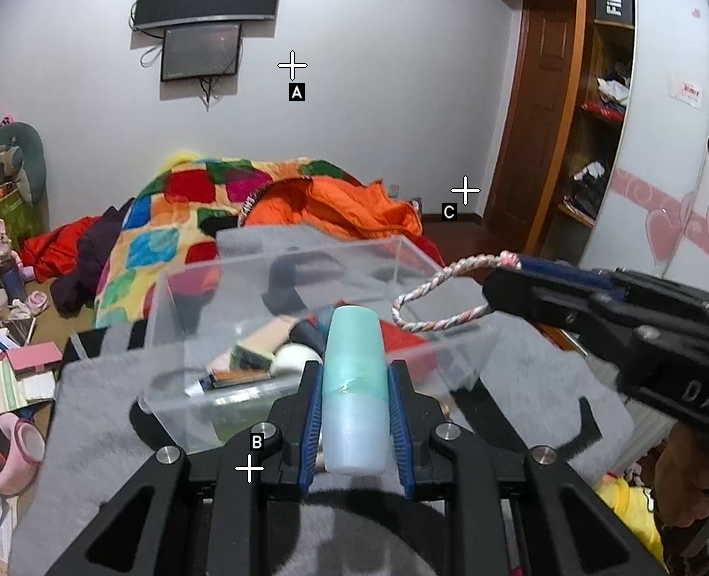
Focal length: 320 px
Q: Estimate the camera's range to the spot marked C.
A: 2350 millimeters
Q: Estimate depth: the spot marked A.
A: 1369 millimeters
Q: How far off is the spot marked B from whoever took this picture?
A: 63 millimeters
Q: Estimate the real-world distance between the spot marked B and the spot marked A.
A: 1812 millimeters
